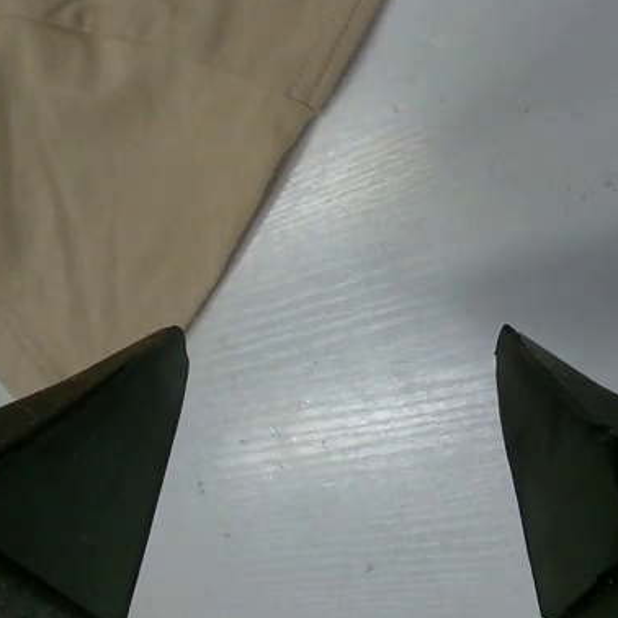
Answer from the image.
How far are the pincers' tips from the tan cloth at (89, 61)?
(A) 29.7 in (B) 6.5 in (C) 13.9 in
B

